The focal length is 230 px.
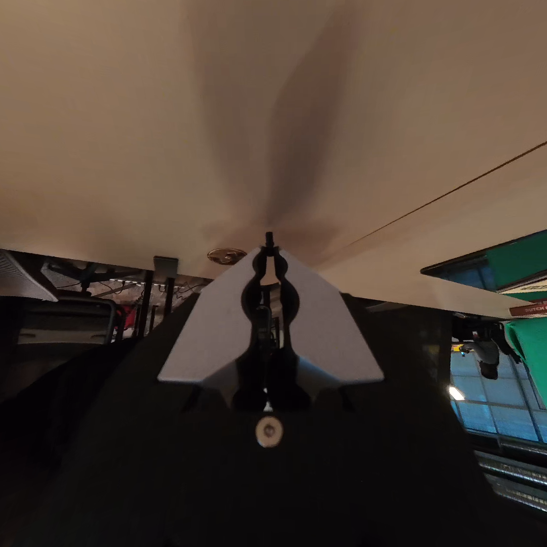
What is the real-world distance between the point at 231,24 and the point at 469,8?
2.45 inches

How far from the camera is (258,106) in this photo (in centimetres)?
8.1

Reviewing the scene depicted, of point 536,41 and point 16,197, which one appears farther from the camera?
point 16,197

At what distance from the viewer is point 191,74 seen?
7.2 cm

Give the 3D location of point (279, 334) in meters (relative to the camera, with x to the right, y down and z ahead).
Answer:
(0.032, 0.308, 1.150)

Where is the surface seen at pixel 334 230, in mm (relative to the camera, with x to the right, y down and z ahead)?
(44, -30, 164)

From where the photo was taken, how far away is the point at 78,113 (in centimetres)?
8.2

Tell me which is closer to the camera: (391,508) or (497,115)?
(391,508)

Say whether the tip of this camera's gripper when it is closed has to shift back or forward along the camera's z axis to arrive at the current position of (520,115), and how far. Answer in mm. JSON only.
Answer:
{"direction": "back", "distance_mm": 65}

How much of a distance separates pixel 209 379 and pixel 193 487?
0.024 meters

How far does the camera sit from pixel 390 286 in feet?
0.998

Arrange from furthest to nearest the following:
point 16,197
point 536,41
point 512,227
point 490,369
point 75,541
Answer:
1. point 490,369
2. point 512,227
3. point 16,197
4. point 536,41
5. point 75,541

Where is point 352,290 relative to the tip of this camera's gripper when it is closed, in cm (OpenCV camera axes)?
(11.2, 3.9, 16.8)

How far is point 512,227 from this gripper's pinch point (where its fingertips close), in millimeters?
176

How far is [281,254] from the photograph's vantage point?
0.403ft

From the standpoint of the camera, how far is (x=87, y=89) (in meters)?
0.074

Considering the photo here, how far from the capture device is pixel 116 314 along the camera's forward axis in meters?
1.525

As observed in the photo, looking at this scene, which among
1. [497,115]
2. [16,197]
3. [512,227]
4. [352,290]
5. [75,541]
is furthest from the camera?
[352,290]

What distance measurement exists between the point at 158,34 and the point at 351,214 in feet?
0.390

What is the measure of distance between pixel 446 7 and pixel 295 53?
39mm

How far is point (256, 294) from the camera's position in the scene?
0.103 metres

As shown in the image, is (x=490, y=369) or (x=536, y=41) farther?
(x=490, y=369)

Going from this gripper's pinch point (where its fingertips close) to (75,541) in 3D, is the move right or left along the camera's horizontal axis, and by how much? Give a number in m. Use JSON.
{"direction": "left", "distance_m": 0.031}

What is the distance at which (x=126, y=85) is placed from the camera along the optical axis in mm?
74

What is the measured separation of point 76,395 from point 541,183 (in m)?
0.403

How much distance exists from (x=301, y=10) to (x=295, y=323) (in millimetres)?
88

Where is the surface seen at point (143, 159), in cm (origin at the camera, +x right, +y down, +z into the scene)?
(-5.7, -5.0, 10.0)
